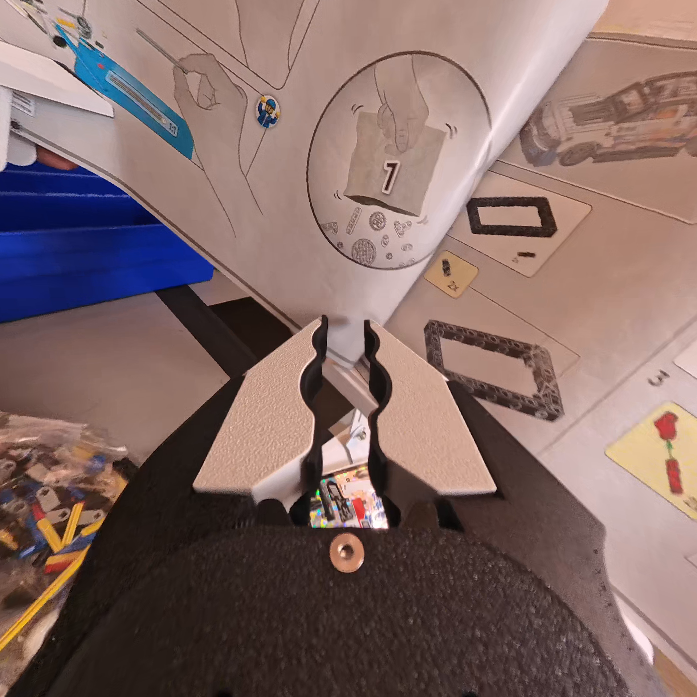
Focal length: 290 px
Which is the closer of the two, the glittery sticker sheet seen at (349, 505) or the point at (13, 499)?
the point at (13, 499)
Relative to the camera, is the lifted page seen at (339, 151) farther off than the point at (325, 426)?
no
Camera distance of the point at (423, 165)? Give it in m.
0.130 meters
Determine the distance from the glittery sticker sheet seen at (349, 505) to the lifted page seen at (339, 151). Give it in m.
0.278 meters
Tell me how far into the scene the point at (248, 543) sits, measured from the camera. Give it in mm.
51 millimeters
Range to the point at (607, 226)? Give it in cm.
12.0 centimeters
